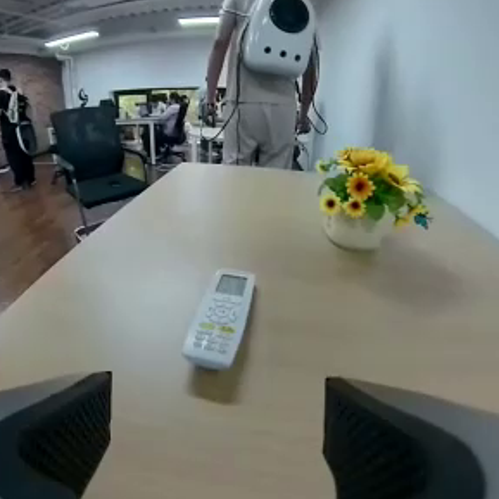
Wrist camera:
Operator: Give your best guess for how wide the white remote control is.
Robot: Approximately 5.3 centimetres.
